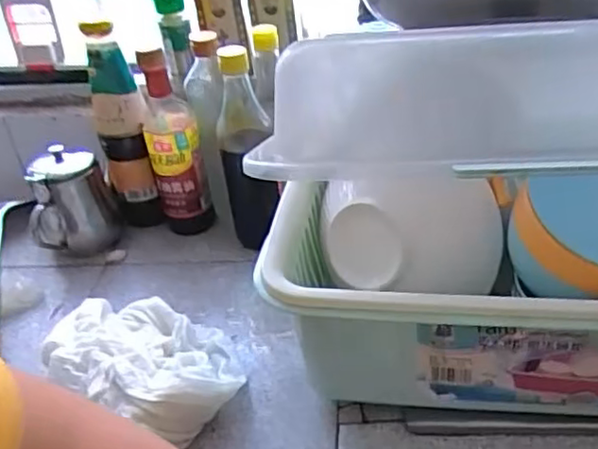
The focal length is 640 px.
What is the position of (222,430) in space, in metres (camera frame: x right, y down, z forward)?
(-0.068, 0.188, 0.602)

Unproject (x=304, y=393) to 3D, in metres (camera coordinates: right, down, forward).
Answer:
(0.006, 0.161, 0.618)

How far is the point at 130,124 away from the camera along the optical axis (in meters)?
0.79

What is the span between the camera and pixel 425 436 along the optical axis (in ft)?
1.85

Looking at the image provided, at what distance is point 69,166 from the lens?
806mm

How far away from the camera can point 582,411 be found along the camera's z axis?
1.732 ft

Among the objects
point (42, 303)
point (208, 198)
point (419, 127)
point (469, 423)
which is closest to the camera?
point (419, 127)

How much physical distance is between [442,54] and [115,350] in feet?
1.29

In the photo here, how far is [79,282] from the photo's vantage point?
812mm

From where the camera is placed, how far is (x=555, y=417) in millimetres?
540

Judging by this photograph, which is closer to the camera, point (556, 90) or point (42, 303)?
point (556, 90)

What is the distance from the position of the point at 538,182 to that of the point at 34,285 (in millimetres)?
584

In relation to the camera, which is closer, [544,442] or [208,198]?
[544,442]

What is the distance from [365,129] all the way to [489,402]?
0.836ft

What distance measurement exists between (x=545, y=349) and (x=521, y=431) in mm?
108

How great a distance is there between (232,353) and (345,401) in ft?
0.44

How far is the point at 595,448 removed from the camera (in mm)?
531

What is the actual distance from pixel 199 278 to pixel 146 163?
0.518 ft

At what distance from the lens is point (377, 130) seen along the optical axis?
50.9cm

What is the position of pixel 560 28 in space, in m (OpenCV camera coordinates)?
(0.177, -0.133, 0.417)

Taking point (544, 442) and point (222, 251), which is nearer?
point (544, 442)

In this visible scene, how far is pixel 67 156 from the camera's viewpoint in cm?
80.6

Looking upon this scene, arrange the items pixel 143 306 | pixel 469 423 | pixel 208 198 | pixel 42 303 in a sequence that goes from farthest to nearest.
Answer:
pixel 208 198 → pixel 42 303 → pixel 143 306 → pixel 469 423
